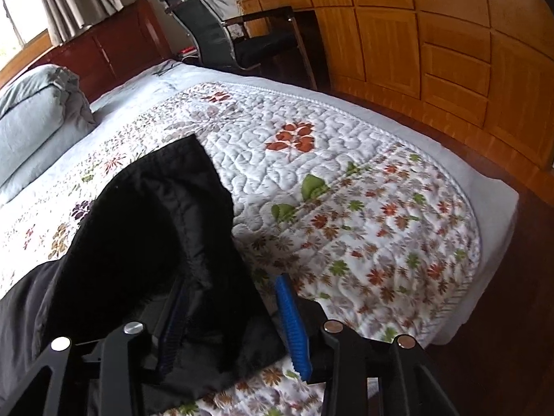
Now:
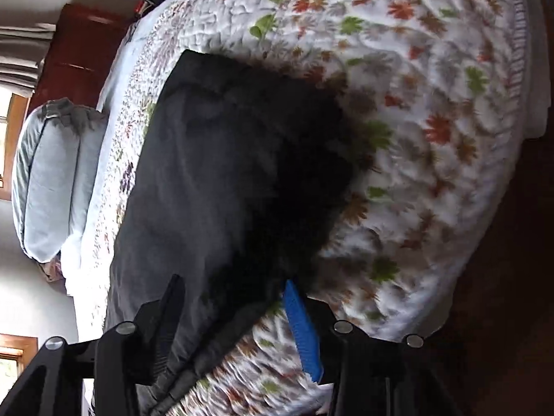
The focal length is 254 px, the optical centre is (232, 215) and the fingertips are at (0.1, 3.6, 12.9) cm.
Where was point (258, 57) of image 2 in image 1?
[265, 235]
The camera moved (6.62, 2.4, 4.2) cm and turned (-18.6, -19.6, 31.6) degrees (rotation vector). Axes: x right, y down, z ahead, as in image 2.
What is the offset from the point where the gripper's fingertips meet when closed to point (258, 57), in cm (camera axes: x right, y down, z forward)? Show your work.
Same point in image 1: (265, 235)
Lens distortion: large, but it mostly cancels out here
With the camera's turn undone = (265, 235) rotated by (18.6, 19.6, -31.6) degrees = (343, 102)
Shift in x = 343 - 258 = 85 px
Pixels from centre = 343 - 232 = 111 px
Depth = (focal length * move right - pixels from centre * move ahead) / shift = (254 * 6.62 - 111 * 4.2) / 85 = (1681.48 - 466.2) / 85 = 1215.28 / 85 = 14.3 cm
Right of the camera ~ 1.6 cm
Down from the camera ~ -10.4 cm
Offset = (right, down, depth) - fingertips = (1.6, -10.4, 14.3) - (0.1, 3.6, 12.9) = (1.5, -14.0, 1.4) cm
If I closed now, would that point be between the fingertips? no
